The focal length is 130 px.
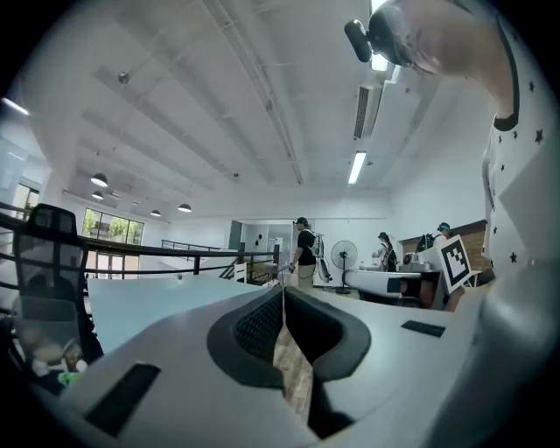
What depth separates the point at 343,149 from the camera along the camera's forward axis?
2.827 m

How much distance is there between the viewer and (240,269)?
2013 millimetres

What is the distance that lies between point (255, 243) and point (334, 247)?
3.968 metres

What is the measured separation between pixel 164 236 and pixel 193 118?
6.221 m

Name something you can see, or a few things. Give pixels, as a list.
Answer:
- table [150, 302]

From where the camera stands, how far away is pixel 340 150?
2879mm

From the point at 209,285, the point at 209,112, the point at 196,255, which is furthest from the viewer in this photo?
the point at 209,112

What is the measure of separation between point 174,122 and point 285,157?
3.078 m

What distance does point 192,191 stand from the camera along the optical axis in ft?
17.884

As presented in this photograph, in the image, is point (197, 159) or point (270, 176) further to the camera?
point (270, 176)

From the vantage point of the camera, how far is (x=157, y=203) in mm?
5400

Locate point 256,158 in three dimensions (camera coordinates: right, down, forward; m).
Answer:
(-0.729, -1.915, 3.735)

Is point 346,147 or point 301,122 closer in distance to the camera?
point 301,122

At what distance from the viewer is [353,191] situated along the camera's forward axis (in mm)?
4042

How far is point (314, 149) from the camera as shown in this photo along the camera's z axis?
301.6 centimetres

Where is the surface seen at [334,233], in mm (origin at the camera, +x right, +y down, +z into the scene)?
(1713, 352, 4049)

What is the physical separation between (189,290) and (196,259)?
675 mm

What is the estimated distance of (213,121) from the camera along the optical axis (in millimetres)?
2206
